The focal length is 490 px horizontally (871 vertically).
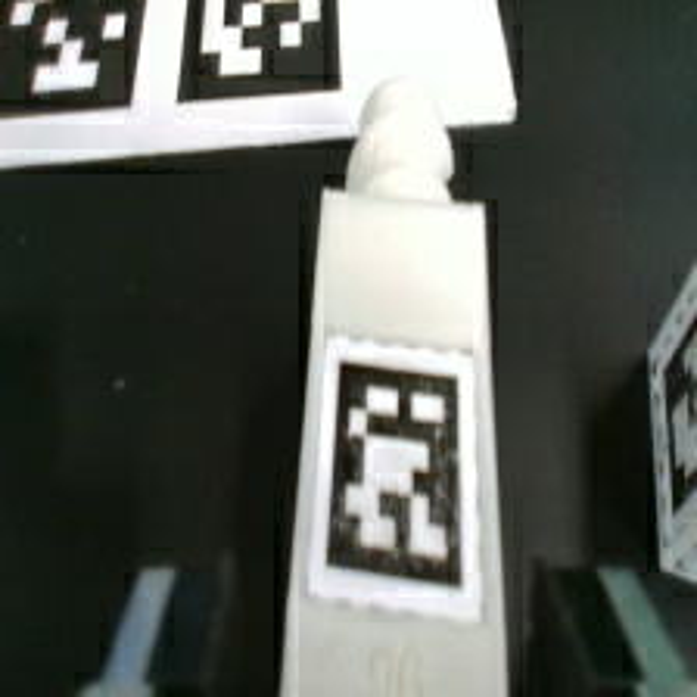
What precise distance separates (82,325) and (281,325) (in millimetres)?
48

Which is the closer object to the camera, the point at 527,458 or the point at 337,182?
the point at 527,458

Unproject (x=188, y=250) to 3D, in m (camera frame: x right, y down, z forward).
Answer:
(-0.043, -0.013, 0.127)

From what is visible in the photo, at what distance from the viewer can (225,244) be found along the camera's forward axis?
12.8 centimetres

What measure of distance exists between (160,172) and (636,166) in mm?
131

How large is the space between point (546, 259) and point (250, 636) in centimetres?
8.7

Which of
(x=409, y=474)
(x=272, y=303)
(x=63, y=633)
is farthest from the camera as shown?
(x=272, y=303)

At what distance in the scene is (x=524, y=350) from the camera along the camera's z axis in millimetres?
117

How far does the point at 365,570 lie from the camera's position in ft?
0.231

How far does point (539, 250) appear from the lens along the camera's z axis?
0.126m

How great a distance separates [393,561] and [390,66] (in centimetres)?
10.0

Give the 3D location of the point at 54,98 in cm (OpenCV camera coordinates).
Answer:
(-8.8, -4.1, 14.5)

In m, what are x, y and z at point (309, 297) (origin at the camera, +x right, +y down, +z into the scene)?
(-0.011, -0.006, 0.122)

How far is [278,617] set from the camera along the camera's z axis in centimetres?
9.9

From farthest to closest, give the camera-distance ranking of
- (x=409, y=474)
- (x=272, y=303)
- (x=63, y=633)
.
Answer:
(x=272, y=303) > (x=63, y=633) > (x=409, y=474)

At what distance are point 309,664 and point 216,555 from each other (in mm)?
43

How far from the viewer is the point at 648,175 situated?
13.4cm

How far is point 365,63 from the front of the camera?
0.487ft

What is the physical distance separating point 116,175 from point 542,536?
0.120 meters

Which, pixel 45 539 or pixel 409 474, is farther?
pixel 45 539

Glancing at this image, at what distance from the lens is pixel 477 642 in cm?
6.7

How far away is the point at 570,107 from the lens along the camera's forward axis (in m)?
0.142

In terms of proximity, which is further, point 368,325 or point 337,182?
point 337,182
